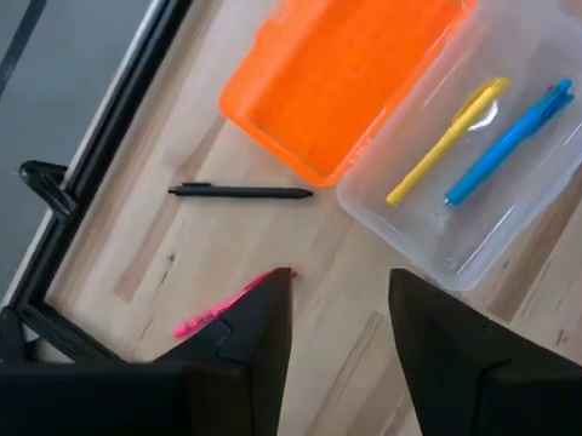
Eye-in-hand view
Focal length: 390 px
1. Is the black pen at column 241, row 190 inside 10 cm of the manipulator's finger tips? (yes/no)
no
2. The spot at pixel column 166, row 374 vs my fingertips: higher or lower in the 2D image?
lower
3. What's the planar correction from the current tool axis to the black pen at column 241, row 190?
7.6 cm to the left, then 4.3 cm down
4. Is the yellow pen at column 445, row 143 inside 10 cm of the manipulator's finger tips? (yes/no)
no
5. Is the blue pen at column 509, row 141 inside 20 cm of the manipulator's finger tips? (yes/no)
no
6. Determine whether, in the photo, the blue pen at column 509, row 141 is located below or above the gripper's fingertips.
above
